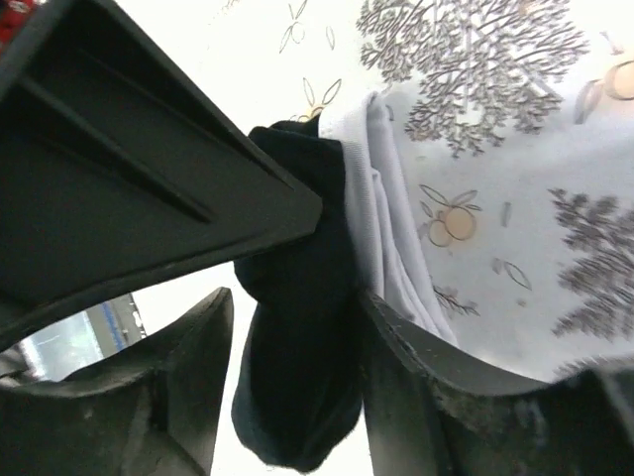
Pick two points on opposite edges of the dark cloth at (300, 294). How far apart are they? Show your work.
Physical size ≈ 3.1 cm
Opposite edges: (251, 294), (353, 296)
Size in pixels = √((353 - 251)² + (296 - 294)²) = 102 px
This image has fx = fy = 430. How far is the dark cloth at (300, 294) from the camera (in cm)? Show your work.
Depth = focal length · physical size / size in pixels = 430 · 3.1 / 102 = 13.1 cm
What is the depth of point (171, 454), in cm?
7.8
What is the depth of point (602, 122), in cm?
9.8
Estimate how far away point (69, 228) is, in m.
0.086
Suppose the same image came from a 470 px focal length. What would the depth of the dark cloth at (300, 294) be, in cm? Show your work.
Depth = focal length · physical size / size in pixels = 470 · 3.1 / 102 = 14.3 cm
